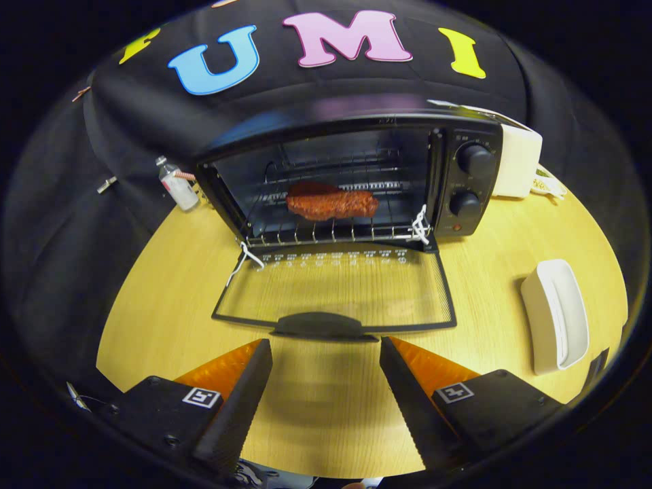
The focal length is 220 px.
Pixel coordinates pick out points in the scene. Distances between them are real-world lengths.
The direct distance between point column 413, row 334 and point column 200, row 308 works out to 11.8 in.
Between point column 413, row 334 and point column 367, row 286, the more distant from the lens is point column 367, row 286.
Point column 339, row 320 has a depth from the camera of 8.7 in.
